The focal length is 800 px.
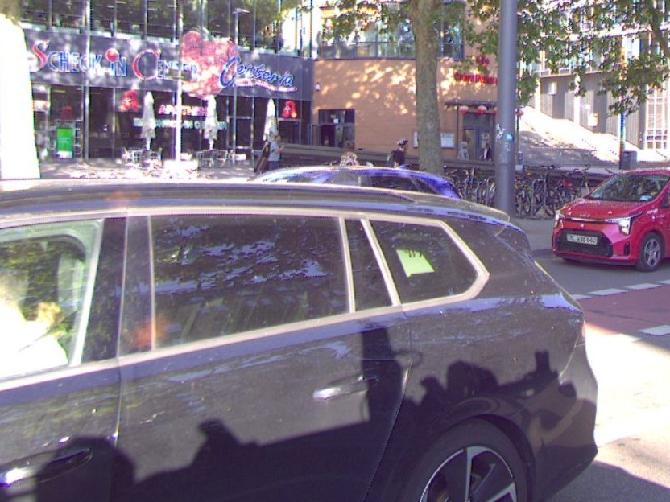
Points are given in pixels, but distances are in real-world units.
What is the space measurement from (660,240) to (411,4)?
9.30 meters

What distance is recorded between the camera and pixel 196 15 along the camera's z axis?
1751 inches

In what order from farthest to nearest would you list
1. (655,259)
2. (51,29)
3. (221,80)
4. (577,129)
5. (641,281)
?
1. (577,129)
2. (221,80)
3. (51,29)
4. (655,259)
5. (641,281)

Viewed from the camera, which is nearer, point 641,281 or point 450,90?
point 641,281

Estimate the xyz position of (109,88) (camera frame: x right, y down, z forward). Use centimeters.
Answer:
(-1109, -782, 4060)

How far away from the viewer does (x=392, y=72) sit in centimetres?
4421

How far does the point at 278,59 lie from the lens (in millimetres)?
45066

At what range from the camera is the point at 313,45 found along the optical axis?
151 ft

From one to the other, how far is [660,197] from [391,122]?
33806 mm

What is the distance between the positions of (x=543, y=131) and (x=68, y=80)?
137 ft

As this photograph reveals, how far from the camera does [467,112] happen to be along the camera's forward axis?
50.8 m

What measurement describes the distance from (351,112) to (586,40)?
24.5m

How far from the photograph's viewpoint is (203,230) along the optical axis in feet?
8.12

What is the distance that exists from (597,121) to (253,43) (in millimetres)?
43093

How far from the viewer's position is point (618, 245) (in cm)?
1107

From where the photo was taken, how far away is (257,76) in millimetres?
44625

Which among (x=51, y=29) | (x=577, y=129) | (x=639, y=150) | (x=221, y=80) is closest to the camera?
(x=51, y=29)

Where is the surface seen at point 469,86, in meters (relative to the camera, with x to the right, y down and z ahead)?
(7.68, -8.99, 44.35)

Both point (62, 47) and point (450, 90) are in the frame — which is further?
point (450, 90)

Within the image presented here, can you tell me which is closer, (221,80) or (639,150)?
(221,80)

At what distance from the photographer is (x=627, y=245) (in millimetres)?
11003

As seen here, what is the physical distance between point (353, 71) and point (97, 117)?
13810mm

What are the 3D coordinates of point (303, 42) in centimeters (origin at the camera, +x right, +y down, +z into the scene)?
(-185, -1185, 4675)
